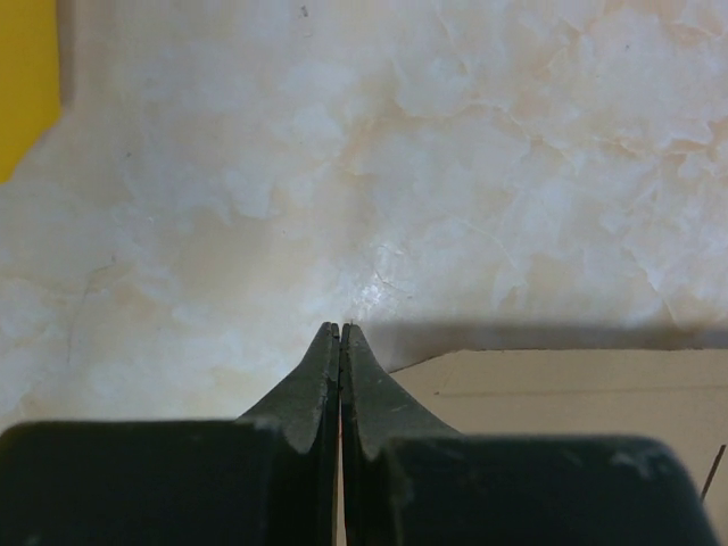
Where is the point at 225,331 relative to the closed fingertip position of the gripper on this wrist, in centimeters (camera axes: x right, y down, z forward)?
(-4.8, 0.4, 4.5)

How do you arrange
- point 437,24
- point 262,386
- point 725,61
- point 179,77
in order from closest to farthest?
point 179,77 < point 437,24 < point 262,386 < point 725,61

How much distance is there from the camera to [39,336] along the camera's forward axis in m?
0.17

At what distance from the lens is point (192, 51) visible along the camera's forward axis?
163mm

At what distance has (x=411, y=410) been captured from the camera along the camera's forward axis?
0.08 m

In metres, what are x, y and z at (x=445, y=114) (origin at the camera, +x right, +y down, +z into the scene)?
(0.032, -0.063, 0.195)

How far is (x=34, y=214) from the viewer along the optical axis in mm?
162

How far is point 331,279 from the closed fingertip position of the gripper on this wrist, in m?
0.05

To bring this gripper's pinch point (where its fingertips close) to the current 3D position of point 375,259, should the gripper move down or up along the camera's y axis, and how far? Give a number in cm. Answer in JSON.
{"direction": "up", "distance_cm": 2.5}

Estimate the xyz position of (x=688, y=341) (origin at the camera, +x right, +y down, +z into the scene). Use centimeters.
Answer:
(17.4, 3.7, 26.9)

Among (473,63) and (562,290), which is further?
(562,290)

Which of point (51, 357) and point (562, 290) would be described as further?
point (562, 290)

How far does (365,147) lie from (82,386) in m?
0.14

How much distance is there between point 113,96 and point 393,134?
0.329 feet

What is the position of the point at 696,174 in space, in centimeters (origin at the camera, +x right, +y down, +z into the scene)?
(15.8, -4.7, 23.9)

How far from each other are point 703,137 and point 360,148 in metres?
0.17

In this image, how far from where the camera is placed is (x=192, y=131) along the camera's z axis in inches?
6.69

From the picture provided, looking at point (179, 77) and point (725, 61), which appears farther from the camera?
point (725, 61)

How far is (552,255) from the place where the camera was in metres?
0.23

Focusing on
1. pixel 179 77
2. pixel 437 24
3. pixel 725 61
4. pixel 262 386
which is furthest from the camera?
pixel 725 61

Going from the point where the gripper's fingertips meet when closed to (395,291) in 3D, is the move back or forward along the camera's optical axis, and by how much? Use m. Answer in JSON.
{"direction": "forward", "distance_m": 0.061}

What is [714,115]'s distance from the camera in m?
0.23

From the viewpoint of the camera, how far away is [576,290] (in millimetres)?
237

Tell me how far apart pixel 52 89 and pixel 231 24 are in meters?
0.06

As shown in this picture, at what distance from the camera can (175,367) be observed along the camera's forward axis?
0.19 m

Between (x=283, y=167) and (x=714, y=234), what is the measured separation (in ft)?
0.72
